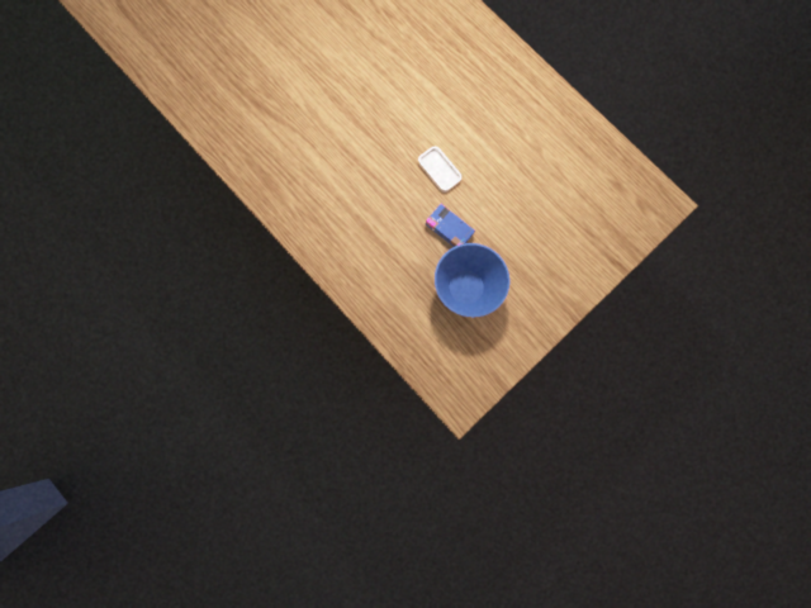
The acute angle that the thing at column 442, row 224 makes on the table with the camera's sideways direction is 40°.
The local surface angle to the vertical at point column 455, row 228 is 90°.
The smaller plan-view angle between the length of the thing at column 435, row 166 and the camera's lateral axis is 52°.
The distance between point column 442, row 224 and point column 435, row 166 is 15 cm.
